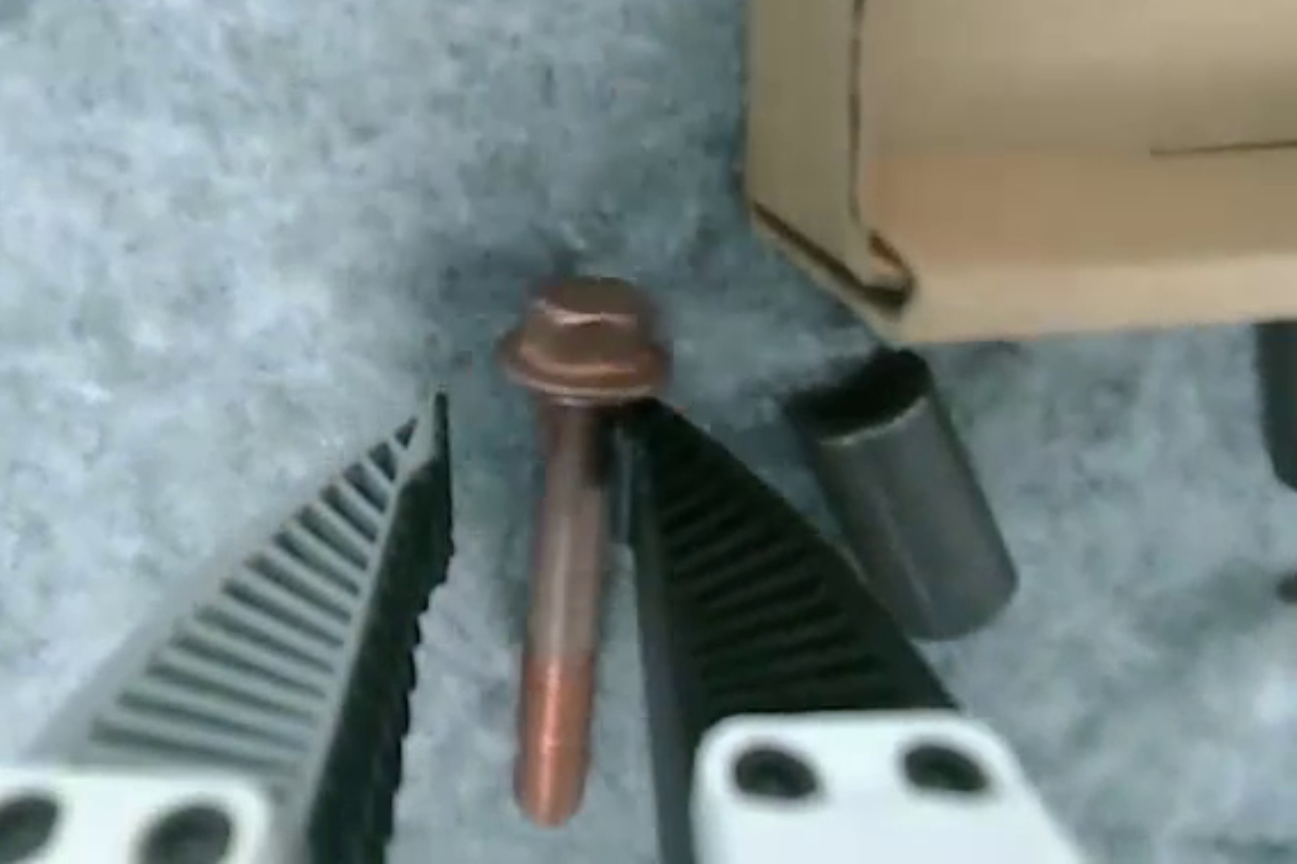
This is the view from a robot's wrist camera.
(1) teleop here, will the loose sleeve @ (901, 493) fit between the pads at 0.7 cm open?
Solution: Nope.
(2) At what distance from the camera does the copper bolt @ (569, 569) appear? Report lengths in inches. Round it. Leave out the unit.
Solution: 5
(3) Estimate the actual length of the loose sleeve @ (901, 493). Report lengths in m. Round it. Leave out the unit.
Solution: 0.04
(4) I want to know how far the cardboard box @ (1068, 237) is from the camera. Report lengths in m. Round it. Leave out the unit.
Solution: 0.10
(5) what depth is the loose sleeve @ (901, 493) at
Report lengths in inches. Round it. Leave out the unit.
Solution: 5
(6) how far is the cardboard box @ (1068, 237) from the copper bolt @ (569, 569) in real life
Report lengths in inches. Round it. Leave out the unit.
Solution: 3
